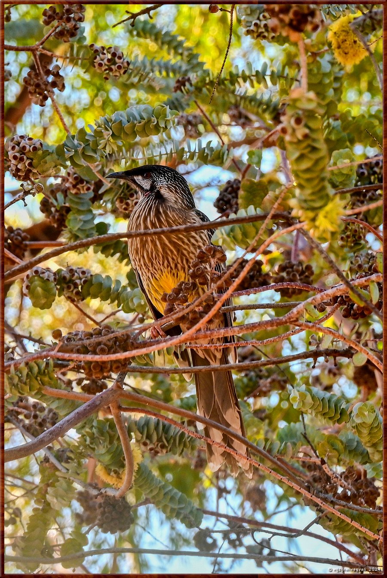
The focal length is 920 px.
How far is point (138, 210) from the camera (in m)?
0.912
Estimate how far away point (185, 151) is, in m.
0.833
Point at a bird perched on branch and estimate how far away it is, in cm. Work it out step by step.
Pixel: (172, 271)
Endpoints: (146, 165), (237, 472)
Size in the image = √((237 − 146)² + (472 − 165)²) = 320 px
Physical size ≈ 31.0 cm
Distance = focal length × physical size ÷ size in the image = 920 × 31.0 ÷ 320 = 89.1 cm
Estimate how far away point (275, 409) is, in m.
0.929
